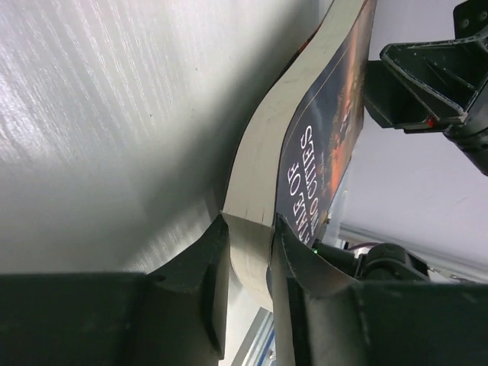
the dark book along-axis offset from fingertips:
3.9 centimeters
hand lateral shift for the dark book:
2.7 centimeters right
